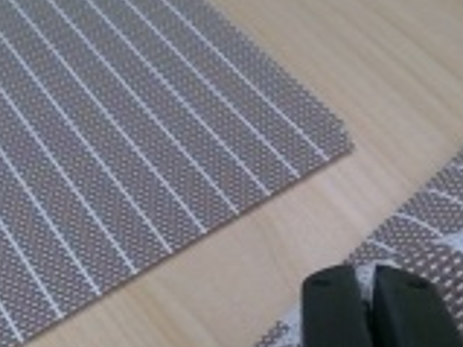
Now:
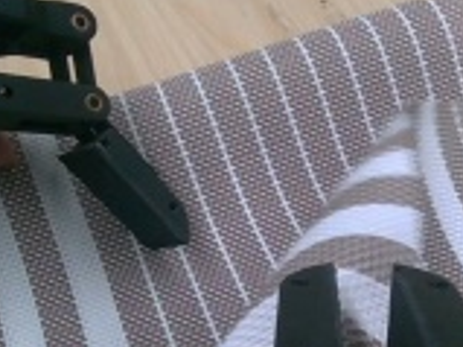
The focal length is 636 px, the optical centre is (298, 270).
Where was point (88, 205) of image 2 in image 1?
out of view
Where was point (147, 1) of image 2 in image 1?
out of view
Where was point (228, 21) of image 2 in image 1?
out of view
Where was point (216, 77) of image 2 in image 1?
out of view
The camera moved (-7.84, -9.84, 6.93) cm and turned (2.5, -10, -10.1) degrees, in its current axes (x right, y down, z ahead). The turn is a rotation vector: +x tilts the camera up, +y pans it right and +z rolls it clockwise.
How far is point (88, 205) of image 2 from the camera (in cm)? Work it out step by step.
In image 1: out of view, so can't triangulate
Depth by eye ≈ 21.0 cm
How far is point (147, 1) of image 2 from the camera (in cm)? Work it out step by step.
In image 1: out of view, so can't triangulate
Depth by eye ≈ 28.6 cm
